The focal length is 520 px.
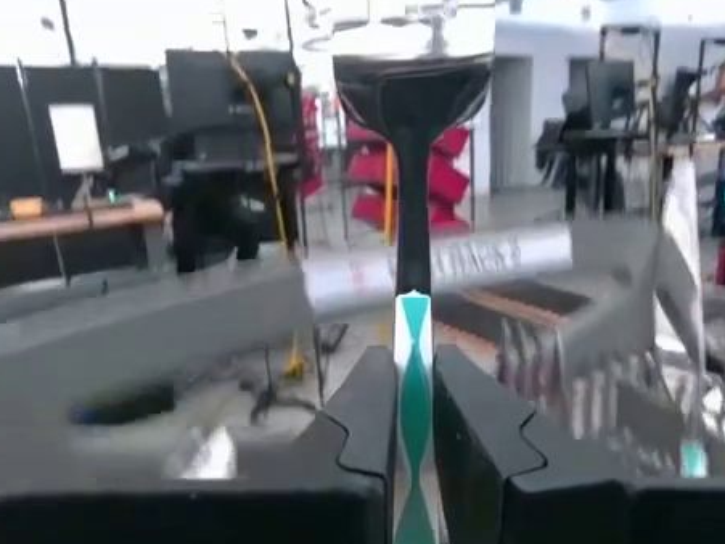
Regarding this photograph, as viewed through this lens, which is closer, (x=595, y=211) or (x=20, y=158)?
(x=20, y=158)

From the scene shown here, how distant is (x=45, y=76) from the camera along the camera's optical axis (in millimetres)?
2533

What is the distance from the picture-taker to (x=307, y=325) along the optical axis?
0.142m

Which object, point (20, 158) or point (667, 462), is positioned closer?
point (667, 462)

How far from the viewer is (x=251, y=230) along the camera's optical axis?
2.734m

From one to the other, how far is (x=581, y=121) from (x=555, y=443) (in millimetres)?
3881

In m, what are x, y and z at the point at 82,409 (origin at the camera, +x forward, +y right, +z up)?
(0.121, -0.065, -0.032)

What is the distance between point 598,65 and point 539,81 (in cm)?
125.4

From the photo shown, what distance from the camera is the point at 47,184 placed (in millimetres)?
2357

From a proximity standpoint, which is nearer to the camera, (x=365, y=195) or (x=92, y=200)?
(x=92, y=200)

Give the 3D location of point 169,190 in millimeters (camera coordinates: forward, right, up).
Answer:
(2526, -927, 389)

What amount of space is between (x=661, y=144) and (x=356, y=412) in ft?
14.778

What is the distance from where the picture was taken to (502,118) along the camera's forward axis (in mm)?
4724

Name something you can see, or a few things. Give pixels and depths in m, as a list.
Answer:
- blue-and-white patterned utensil handle [412,411]: 0.096 m

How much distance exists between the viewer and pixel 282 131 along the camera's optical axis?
243.9 cm

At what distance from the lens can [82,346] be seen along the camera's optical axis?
0.121 metres

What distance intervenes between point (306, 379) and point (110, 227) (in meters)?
1.064

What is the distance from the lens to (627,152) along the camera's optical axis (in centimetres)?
375.2
